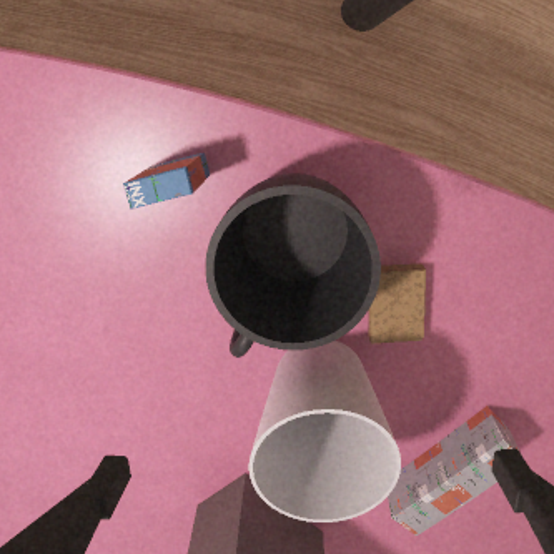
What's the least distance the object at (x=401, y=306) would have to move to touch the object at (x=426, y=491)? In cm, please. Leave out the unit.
9.7

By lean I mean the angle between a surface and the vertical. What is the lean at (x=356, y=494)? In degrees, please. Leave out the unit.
6

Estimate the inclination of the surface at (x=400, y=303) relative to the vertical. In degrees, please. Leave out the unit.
90

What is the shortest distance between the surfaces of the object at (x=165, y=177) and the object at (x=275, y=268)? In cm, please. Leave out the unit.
2.2

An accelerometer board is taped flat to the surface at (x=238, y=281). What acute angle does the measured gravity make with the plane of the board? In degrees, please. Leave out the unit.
5

